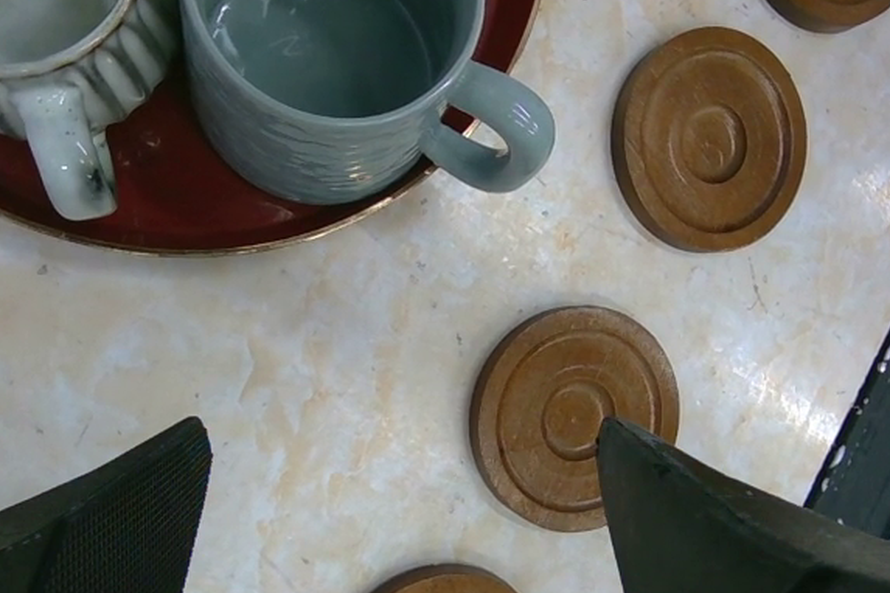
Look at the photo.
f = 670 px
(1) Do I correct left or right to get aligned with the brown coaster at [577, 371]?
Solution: For the brown coaster at [577, 371], it's right.
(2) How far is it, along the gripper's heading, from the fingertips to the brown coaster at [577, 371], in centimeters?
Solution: That'd be 11.8 centimeters.
